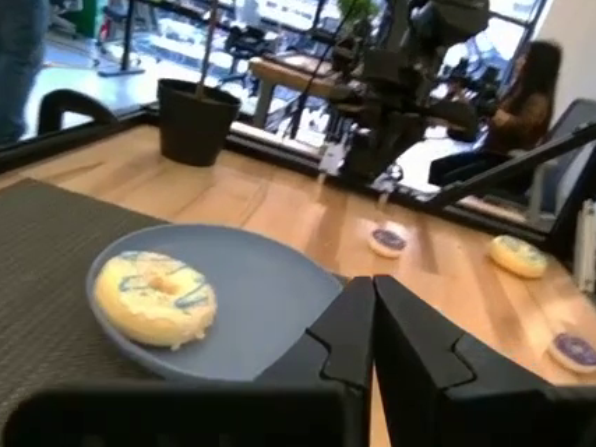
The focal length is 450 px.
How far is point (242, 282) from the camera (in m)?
0.403
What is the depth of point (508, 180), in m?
0.773
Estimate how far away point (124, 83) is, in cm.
372.1
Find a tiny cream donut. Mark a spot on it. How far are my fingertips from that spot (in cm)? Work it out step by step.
Where the fingertips would meet: pixel (376, 299), depth ≈ 11.0 cm
Tiny cream donut: pixel (155, 296), depth ≈ 29.7 cm
Ahead = object depth - fingertip depth = 29.7 - 11.0 = 18.7 cm
Right of the fingertips ≈ -12.8 cm
Down from the fingertips ≈ 3.2 cm
Total distance = √(ahead² + right² + down²) = √(18.7² + (-12.8)² + 3.2²) = 22.9 cm
